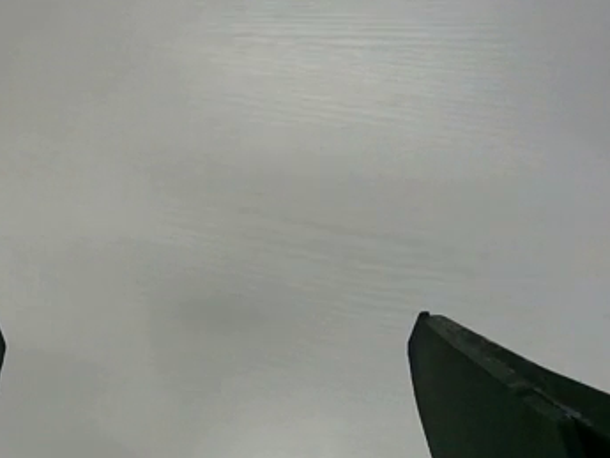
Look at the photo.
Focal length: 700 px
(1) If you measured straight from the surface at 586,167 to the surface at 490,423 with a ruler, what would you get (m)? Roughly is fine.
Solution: Going straight from the surface at 586,167 to the surface at 490,423 covers 0.24 metres.
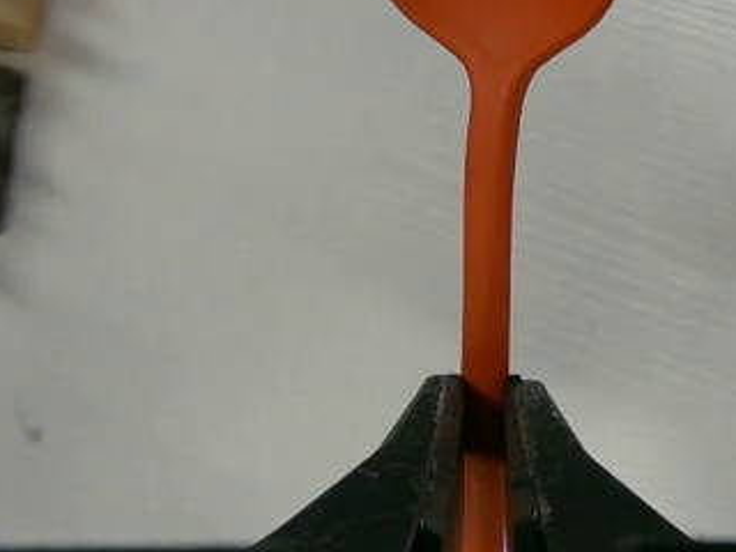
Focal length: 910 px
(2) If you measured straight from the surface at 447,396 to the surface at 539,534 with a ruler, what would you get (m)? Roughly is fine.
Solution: Going straight from the surface at 447,396 to the surface at 539,534 covers 0.05 metres.
